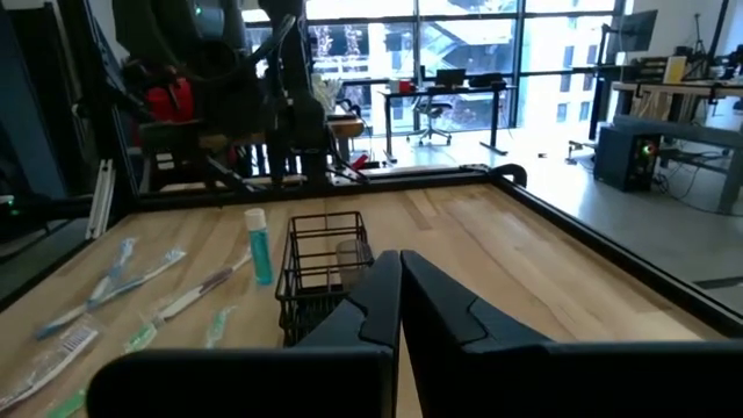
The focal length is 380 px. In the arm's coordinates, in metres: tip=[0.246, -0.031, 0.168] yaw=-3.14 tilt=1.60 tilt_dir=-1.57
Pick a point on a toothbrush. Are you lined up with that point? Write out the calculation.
Toothbrush: at (76, 343)
Going straight down, the gripper lands: below the image
Gap right in the image ≈ -0.304 m
Gap up in the image ≈ 0.197 m
Image right, in the arm's axes = (cos(yaw), sin(yaw)) = (cos(-3.14), sin(-3.14)) = (-1.000, -0.002)
Image up, in the arm's axes = (-sin(yaw), cos(yaw)) = (0.002, -1.000)
Move = gap right × image right + gap up × image up = -0.304 × (-1.000, -0.002) + 0.197 × (0.002, -1.000) = (0.304, -0.196) m
Target = tip + move = (0.246, -0.031) + (0.304, -0.196) = (0.550, -0.227) m
Length of the move = √(0.304² + (-0.196)²) = 0.362 m
Lined up (within 0.02 m)? 0.362 ≥ 0.02, so no
